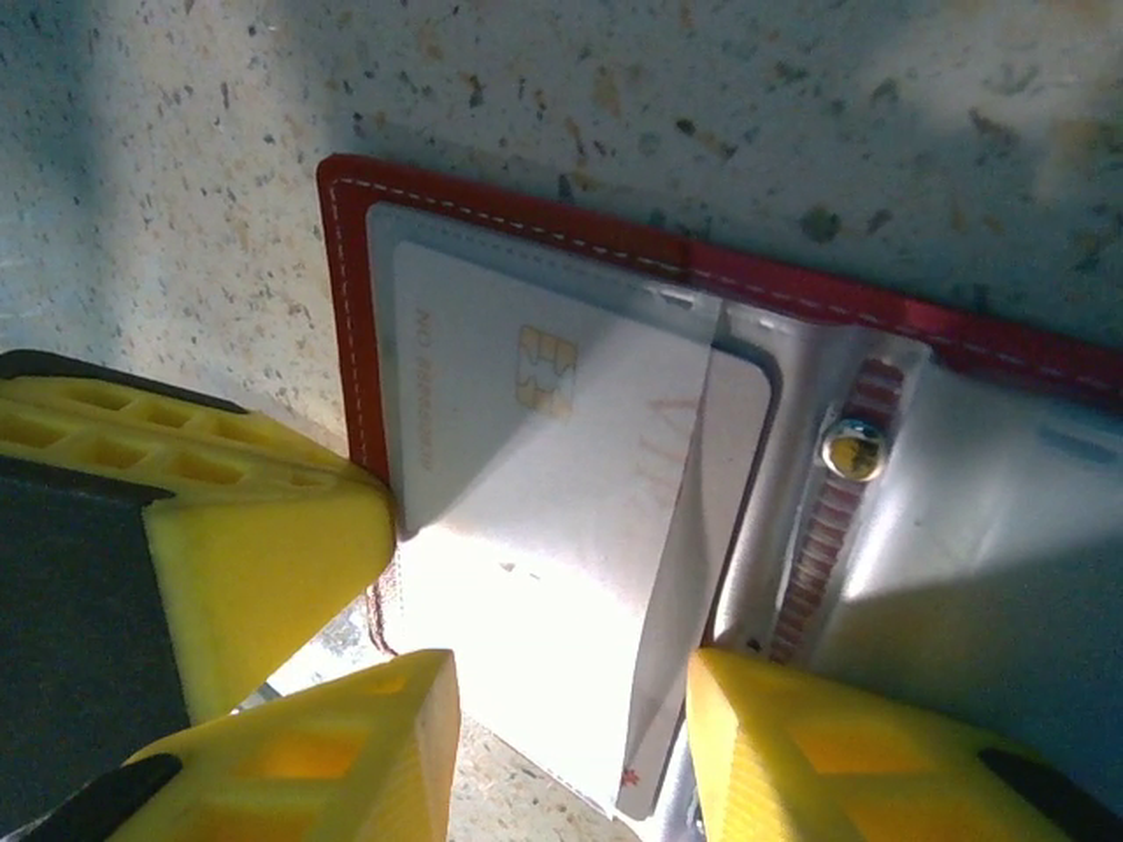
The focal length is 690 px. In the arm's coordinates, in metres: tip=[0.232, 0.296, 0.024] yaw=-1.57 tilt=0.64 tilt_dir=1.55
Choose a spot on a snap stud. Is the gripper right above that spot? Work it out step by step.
Snap stud: at (855, 449)
Where the gripper would land: (611, 645)
Error right in the image: about 0.028 m
Error up in the image: about 0.040 m
Image right, in the arm's axes = (cos(yaw), sin(yaw)) = (cos(-1.57), sin(-1.57)) = (0.001, -1.000)
Image up, in the arm's axes = (-sin(yaw), cos(yaw)) = (1.000, 0.001)
Move = error right * image right + error up * image up = 0.028 * (0.001, -1.000) + 0.040 * (1.000, 0.001) = (0.040, -0.028) m
New position = tip + move = (0.232, 0.296) + (0.040, -0.028) = (0.272, 0.268) m
Distance to move = sqrt(0.040^2 + (-0.028)^2) = 0.049 m
Lined up (within 0.02 m)? 0.049 >= 0.02, so no
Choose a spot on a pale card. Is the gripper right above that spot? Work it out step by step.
Pale card: at (546, 509)
Where the gripper would land: (611, 645)
Error right in the image: about -0.011 m
Error up in the image: about 0.020 m
Image right, in the arm's axes = (cos(yaw), sin(yaw)) = (cos(-1.57), sin(-1.57)) = (0.001, -1.000)
Image up, in the arm's axes = (-sin(yaw), cos(yaw)) = (1.000, 0.001)
Move = error right * image right + error up * image up = -0.011 * (0.001, -1.000) + 0.020 * (1.000, 0.001) = (0.020, 0.011) m
New position = tip + move = (0.232, 0.296) + (0.020, 0.011) = (0.252, 0.307) m
Distance to move = sqrt(0.020^2 + 0.011^2) = 0.023 m
Lined up (within 0.02 m)? 0.023 >= 0.02, so no
